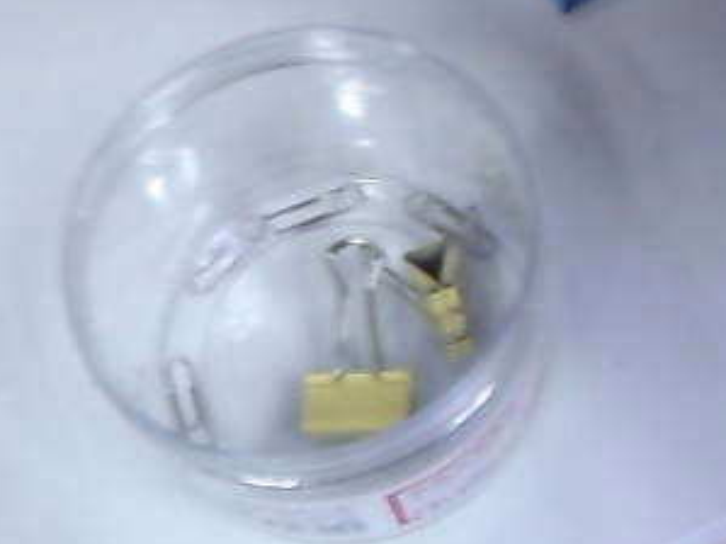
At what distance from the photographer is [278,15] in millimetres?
325

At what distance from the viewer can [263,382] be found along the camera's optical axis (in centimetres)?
27.7

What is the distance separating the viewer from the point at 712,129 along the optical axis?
288 millimetres

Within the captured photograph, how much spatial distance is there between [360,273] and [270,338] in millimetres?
29

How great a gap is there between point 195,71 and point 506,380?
0.093 metres

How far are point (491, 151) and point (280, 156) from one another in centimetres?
7.5

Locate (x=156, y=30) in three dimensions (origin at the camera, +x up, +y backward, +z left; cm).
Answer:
(7.2, -33.1, 6.2)

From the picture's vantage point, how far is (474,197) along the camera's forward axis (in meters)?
0.269

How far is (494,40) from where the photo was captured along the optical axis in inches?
12.19

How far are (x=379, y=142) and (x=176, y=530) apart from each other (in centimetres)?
10.8

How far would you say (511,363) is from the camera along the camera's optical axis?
218 millimetres

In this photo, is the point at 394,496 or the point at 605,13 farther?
the point at 605,13

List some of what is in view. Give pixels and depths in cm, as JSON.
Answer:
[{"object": "box", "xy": [302, 287], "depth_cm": 28.6}]

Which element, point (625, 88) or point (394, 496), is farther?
point (625, 88)

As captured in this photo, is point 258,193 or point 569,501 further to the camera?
point 258,193

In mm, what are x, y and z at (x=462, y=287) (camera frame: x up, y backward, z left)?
(-4, -271, -24)

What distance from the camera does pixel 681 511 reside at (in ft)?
0.820

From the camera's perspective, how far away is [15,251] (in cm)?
30.6
